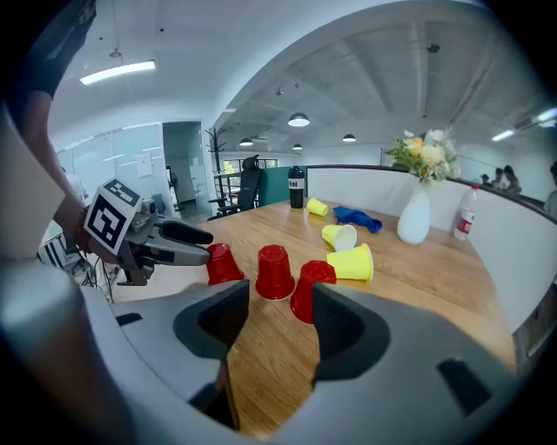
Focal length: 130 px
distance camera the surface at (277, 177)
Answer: ~1.203 m
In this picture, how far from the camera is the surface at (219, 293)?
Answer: ~0.064 m
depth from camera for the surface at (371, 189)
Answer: ~0.588 m
